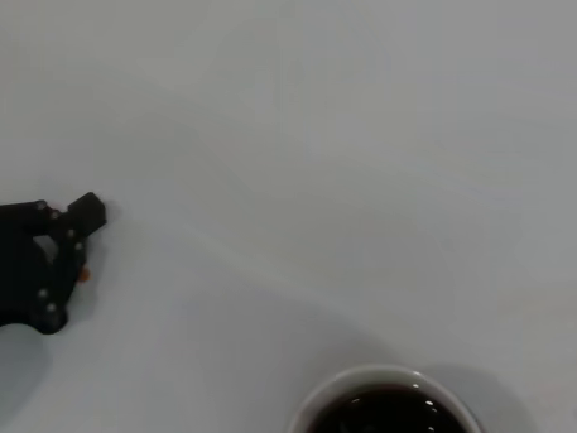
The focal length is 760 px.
Prompt: Not the pixel distance, the real one: how far is the point at x=43, y=105 from the point at x=94, y=360 in cm?
Response: 18.4cm

Prompt: please estimate depth for the point at x=94, y=360
Measure in cm.
Response: 41.3cm

Prompt: Compute the depth of the point at x=546, y=49 in camera coordinates. Measure in cm.
Response: 45.3cm

Prompt: Depth of the point at x=43, y=105 from the viewer in cm?
Response: 50.1cm

Prompt: Calculate the distance from the point at x=3, y=367 to the point at x=364, y=41. Measure in cm.
Response: 28.7cm

Prompt: Depth reading at the point at x=364, y=41 in cm?
Response: 47.8cm

